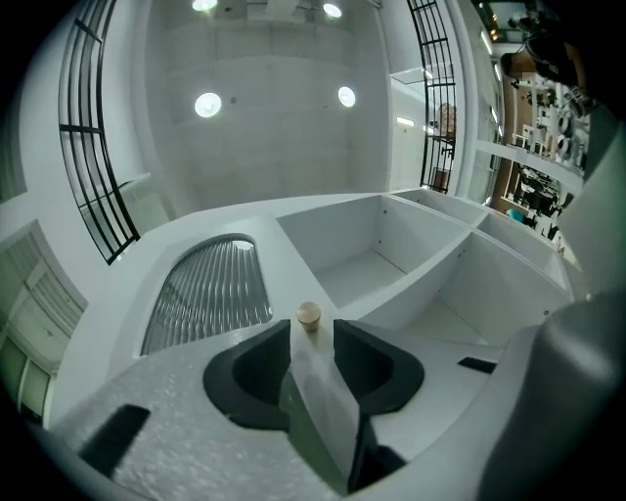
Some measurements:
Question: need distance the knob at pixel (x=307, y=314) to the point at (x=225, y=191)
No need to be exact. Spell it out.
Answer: three hundred ninety-four centimetres

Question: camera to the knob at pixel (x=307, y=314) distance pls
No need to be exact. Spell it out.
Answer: eleven centimetres

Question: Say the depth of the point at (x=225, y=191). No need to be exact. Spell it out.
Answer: three hundred twelve centimetres

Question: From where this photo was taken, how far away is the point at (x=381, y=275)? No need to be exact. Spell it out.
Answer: fifty centimetres

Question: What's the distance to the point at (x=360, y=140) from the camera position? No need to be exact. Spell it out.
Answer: three hundred forty-three centimetres

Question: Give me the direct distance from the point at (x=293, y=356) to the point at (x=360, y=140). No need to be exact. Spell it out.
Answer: four hundred seventy centimetres

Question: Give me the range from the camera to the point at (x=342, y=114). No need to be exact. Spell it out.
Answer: two hundred ninety-four centimetres

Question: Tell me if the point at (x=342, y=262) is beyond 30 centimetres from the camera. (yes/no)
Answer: yes

